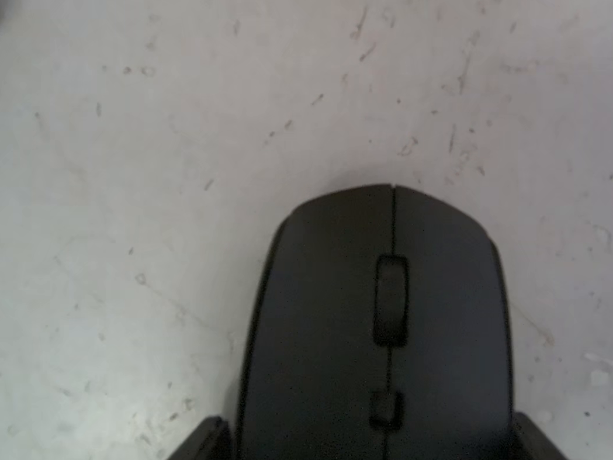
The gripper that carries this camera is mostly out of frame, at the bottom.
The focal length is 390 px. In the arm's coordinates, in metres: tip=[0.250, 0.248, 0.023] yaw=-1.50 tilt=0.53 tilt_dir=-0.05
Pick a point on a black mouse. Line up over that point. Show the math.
Black mouse: pixel (384, 325)
Where the gripper would land: (363, 436)
Gap right in the picture ≈ 0.003 m
Gap up in the picture ≈ 0.028 m
Picture right, in the arm's axes = (cos(yaw), sin(yaw)) = (cos(-1.50), sin(-1.50)) = (0.071, -0.997)
Picture up, in the arm's axes = (-sin(yaw), cos(yaw)) = (0.997, 0.071)
Move = gap right × picture right + gap up × picture up = 0.003 × (0.071, -0.997) + 0.028 × (0.997, 0.071) = (0.028, -0.001) m
Goal = tip + move = (0.250, 0.248) + (0.028, -0.001) = (0.278, 0.247) m
Distance to move = √(0.028² + (-0.001)²) = 0.028 m
Lined up already (within 0.02 m)? 0.028 ≥ 0.02, so no
